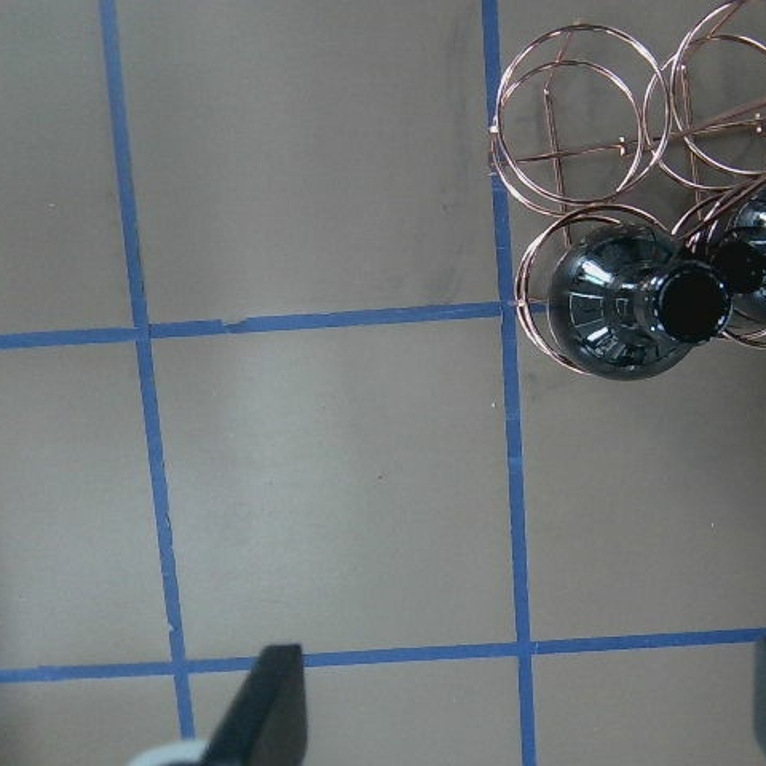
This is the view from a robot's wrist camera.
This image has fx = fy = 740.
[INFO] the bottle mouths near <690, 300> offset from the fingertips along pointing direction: 8 centimetres
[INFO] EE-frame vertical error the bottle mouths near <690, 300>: up 8 centimetres
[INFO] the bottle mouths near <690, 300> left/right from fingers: right 6 centimetres
